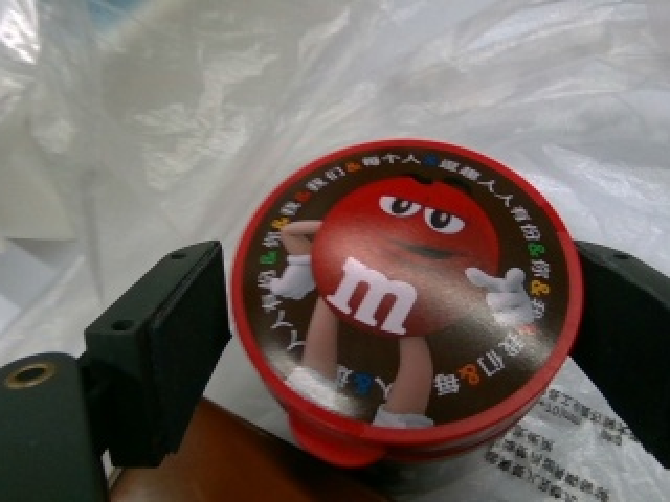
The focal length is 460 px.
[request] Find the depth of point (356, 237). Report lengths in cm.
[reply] The depth is 7.4 centimeters.
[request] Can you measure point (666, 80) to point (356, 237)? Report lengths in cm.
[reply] My estimate is 12.0 centimeters.
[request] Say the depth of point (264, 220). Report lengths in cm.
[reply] 8.3 centimeters, roughly.
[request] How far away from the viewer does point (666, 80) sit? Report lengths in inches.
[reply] Looks like 5.1 inches.
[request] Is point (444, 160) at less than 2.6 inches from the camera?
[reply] no
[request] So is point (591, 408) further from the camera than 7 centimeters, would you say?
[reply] yes
